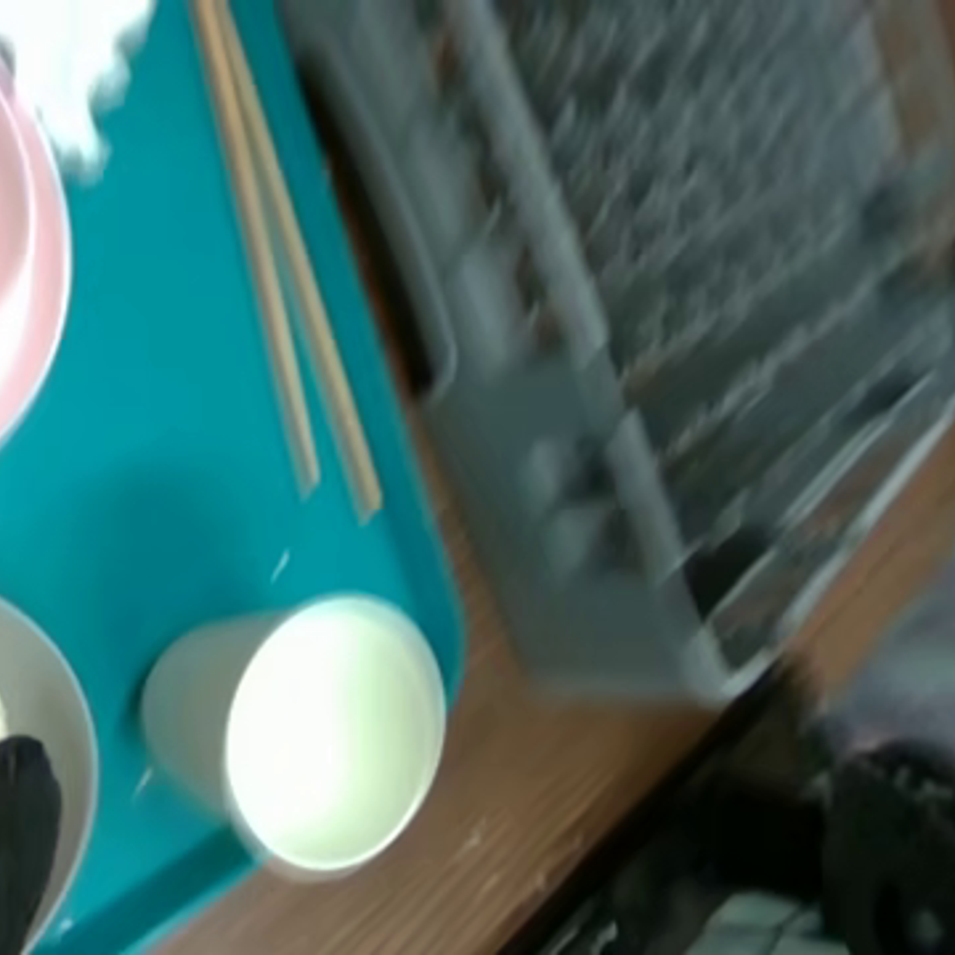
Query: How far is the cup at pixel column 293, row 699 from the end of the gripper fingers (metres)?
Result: 0.173m.
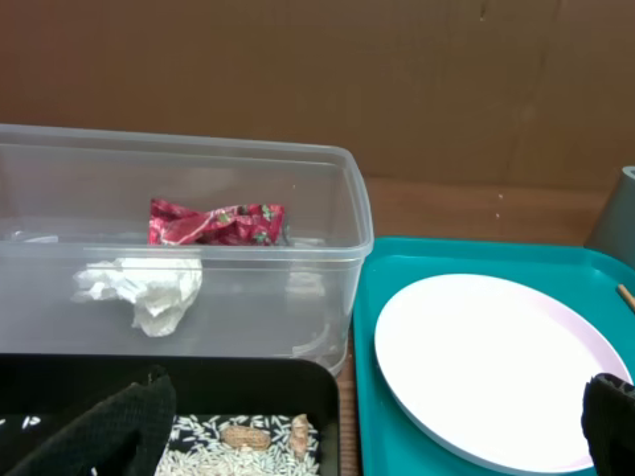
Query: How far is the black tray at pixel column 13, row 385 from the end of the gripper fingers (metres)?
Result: 0.255m.
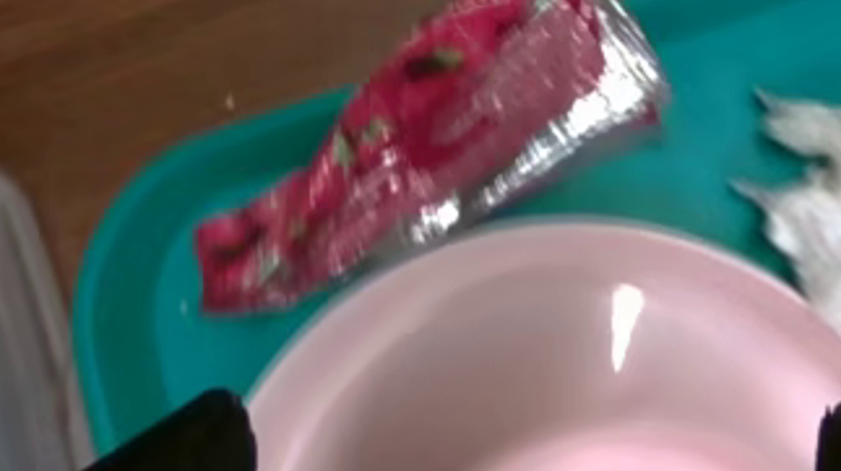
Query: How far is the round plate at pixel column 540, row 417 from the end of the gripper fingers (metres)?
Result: 0.129m.
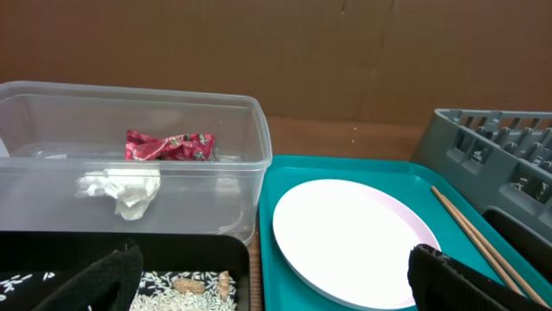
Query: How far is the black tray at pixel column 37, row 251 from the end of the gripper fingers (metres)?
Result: 0.255m.
